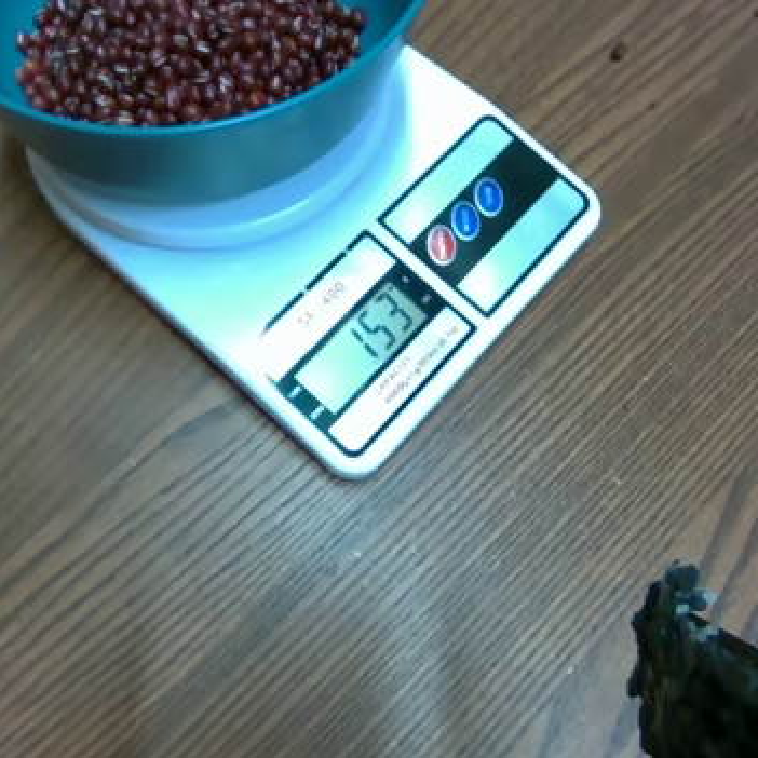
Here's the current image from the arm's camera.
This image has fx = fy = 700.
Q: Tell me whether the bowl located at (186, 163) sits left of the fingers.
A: yes
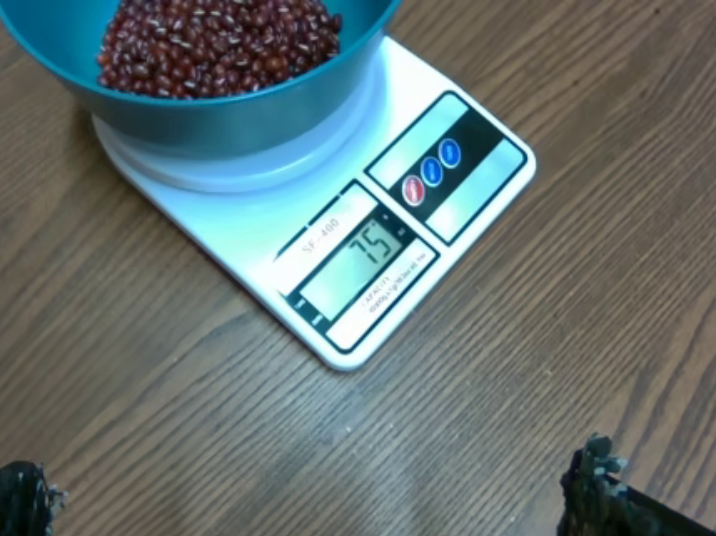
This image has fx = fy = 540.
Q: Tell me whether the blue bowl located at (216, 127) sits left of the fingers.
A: yes
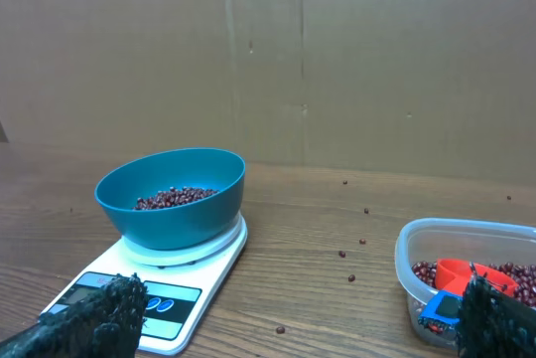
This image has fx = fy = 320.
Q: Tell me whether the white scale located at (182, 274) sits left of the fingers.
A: yes
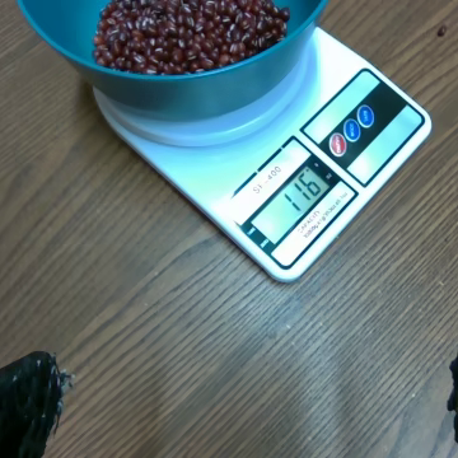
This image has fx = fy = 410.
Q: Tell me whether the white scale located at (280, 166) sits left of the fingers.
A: no
